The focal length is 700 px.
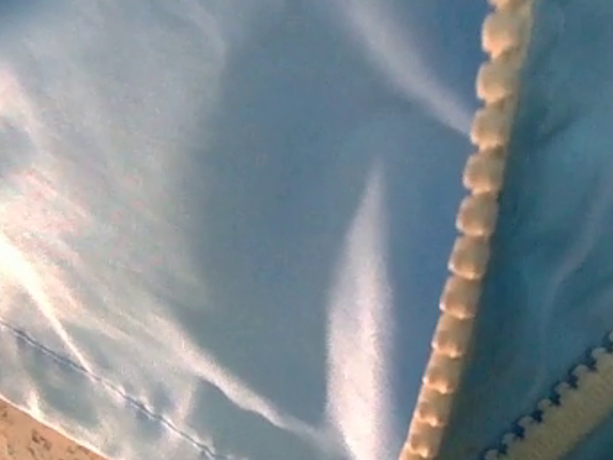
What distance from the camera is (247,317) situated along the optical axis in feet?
0.362

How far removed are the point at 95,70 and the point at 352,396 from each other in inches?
2.45

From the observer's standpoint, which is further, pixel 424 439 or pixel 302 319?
pixel 302 319

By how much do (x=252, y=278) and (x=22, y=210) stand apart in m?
0.047

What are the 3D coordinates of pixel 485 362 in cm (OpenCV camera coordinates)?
(2.3, 1.7, 8.6)

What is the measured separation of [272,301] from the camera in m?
0.108

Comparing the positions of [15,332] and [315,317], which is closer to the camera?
[315,317]

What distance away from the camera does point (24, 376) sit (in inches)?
5.55

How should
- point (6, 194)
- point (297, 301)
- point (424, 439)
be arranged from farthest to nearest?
point (6, 194) → point (297, 301) → point (424, 439)

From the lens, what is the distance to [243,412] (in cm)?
12.0

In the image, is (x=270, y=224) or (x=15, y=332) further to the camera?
(x=15, y=332)

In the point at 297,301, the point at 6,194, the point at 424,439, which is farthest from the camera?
the point at 6,194

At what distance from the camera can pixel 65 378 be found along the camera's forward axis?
0.138 m

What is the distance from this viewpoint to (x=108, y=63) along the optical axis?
4.28 inches

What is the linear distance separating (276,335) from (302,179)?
0.085 ft

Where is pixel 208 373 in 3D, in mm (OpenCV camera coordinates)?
(-17, 25, 120)

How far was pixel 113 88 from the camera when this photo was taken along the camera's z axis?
109 millimetres

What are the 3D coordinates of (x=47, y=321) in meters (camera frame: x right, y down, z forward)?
(-0.048, 0.017, 0.135)

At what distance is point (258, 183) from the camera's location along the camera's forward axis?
0.333ft

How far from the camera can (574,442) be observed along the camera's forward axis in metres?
0.082

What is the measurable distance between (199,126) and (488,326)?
0.160 feet

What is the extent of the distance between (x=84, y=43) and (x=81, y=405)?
0.224 ft

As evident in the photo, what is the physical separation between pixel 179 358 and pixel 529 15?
0.263 ft
